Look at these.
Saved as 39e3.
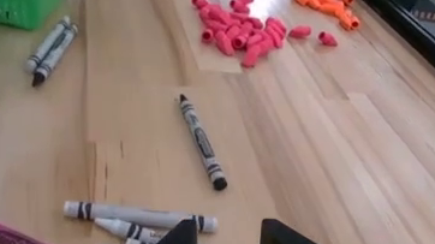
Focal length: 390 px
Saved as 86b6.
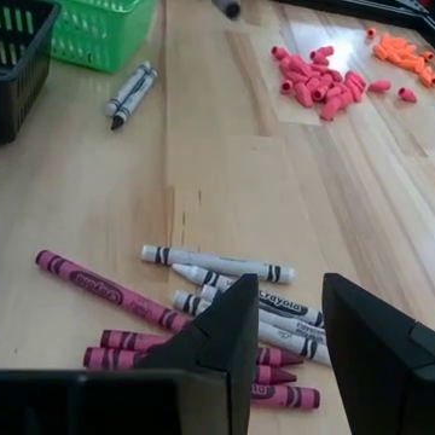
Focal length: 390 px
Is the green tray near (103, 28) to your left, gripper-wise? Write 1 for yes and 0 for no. 1
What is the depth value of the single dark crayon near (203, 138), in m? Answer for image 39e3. 0.262 metres.
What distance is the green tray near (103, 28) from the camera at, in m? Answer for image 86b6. 0.291 metres.
